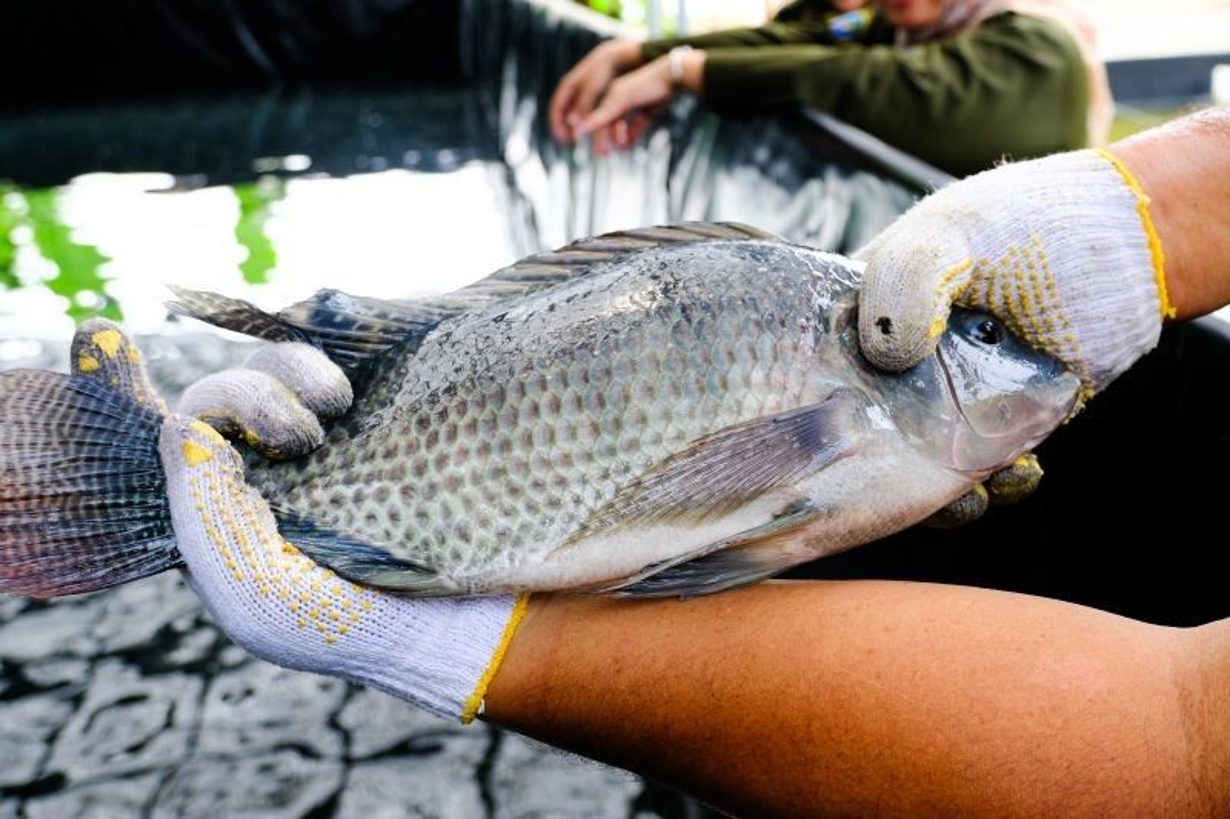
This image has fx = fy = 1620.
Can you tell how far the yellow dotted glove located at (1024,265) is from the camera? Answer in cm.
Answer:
About 66.5 centimeters.
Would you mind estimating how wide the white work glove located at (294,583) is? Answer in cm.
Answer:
Looks like 10.3 centimeters.
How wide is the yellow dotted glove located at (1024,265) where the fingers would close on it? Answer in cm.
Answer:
About 10.1 centimeters across.
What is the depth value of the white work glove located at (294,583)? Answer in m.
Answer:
Roughly 0.624 meters from the viewpoint.
